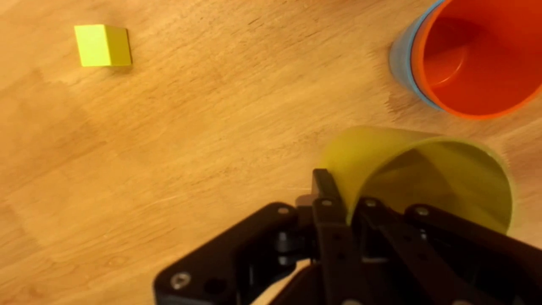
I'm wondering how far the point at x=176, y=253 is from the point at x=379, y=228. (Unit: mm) 306 millimetres.
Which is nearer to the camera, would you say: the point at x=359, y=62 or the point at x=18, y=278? The point at x=359, y=62.
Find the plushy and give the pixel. I don't see any plushy in this image.
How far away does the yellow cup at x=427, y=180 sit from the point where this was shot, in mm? 186 millimetres.
